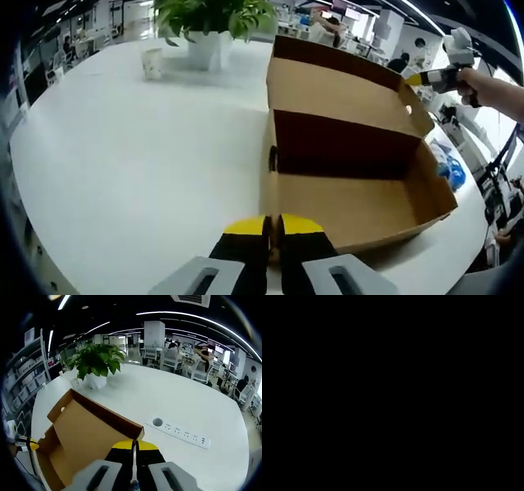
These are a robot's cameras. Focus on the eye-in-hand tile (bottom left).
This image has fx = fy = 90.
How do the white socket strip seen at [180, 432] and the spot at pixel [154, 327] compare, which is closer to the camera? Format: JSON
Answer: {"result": "white socket strip seen at [180, 432]"}
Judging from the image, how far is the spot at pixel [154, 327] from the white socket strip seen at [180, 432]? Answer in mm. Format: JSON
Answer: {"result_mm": 5614}
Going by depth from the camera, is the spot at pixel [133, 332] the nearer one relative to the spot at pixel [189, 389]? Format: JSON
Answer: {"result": false}
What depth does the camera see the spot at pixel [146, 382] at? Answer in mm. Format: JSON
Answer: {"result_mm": 586}
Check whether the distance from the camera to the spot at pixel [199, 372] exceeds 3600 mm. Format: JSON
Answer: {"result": false}
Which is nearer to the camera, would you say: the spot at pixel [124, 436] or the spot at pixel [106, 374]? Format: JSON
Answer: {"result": "spot at pixel [124, 436]"}
